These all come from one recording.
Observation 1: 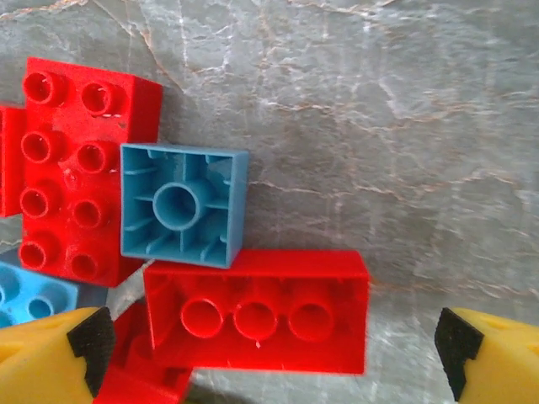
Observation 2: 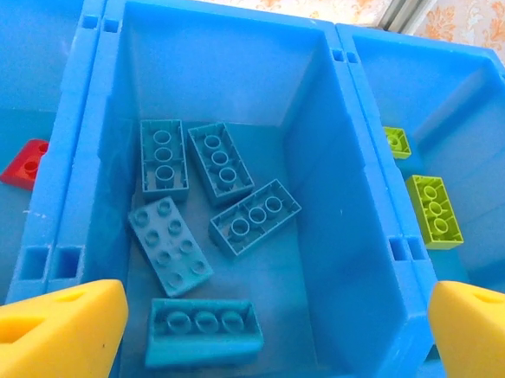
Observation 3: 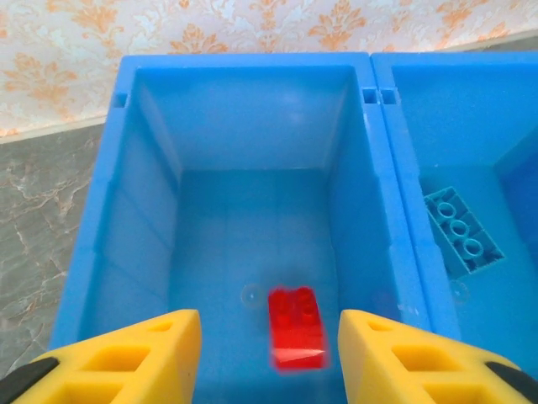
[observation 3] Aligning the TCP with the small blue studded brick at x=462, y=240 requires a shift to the right.
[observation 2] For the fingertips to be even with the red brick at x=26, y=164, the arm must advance 14 cm.
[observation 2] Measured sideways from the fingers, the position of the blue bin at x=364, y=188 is 5 cm to the right.
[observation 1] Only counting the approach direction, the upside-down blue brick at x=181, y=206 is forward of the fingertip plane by 2 cm.
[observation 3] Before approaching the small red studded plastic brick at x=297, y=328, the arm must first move 2 cm to the right and 9 cm down.
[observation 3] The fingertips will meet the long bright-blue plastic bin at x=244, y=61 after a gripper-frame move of 2 cm to the left, 6 cm up and 15 cm forward.
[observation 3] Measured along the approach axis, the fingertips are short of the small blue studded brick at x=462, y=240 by 14 cm.
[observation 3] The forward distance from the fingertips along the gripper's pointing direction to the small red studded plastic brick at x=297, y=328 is 8 cm.
